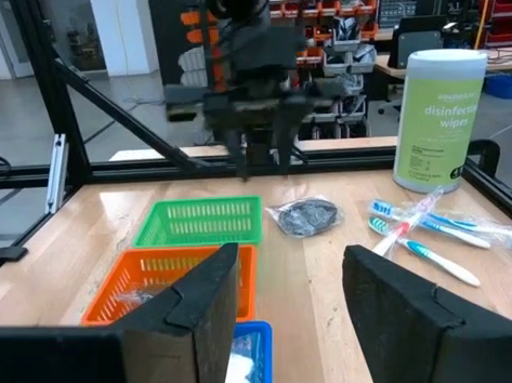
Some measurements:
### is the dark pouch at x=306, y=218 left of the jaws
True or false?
False.

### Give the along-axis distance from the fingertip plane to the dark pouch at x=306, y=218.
37.9 cm.

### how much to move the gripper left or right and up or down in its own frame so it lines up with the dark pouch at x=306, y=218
Right by 6.5 cm, down by 15.3 cm.

